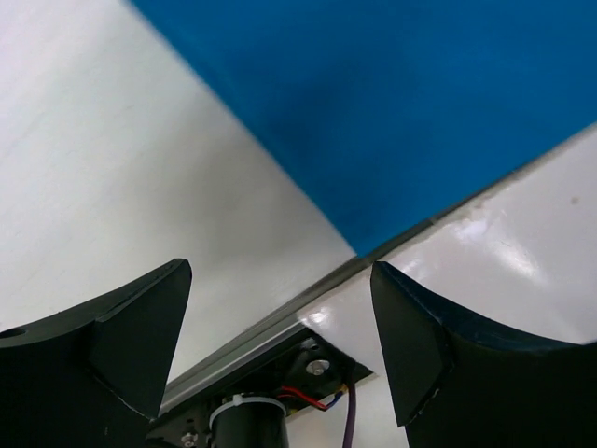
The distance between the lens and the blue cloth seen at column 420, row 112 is 6.9 inches.
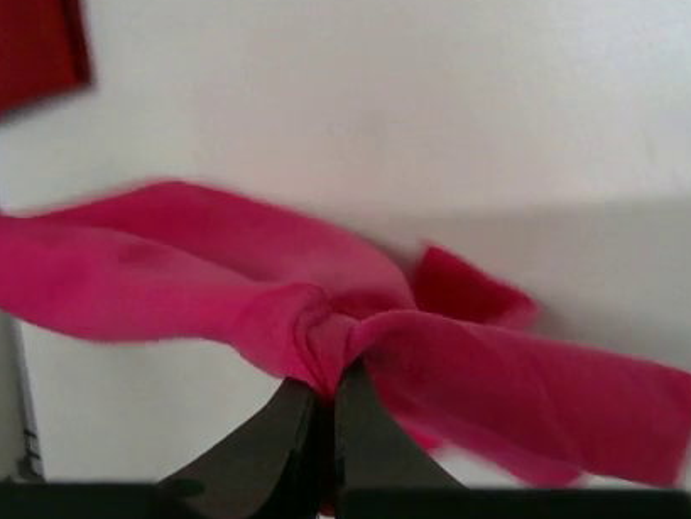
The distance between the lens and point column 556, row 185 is 16.5 inches.
